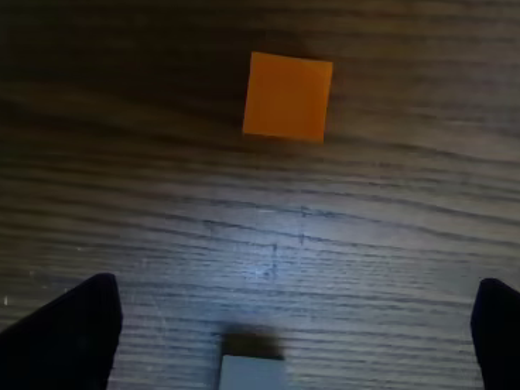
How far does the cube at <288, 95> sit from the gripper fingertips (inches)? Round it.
Something like 3 in.
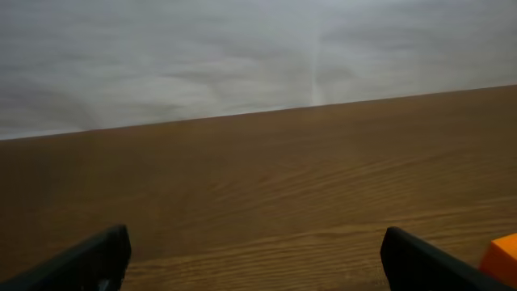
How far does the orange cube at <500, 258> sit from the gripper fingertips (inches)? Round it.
Something like 9 in.
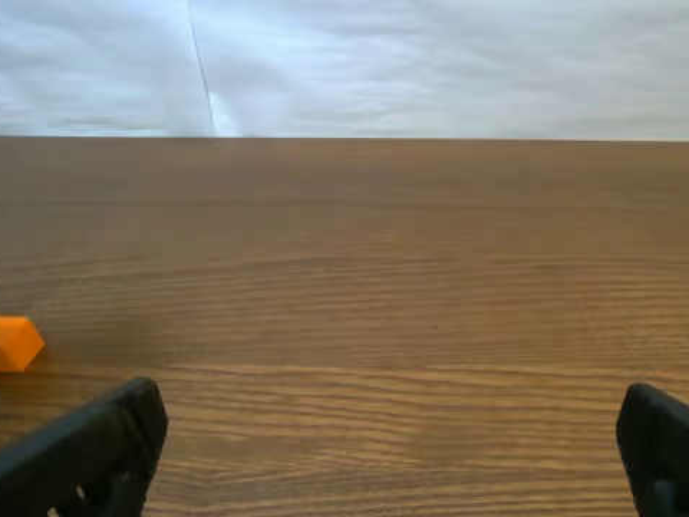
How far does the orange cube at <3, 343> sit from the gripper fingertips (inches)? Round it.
Something like 12 in.
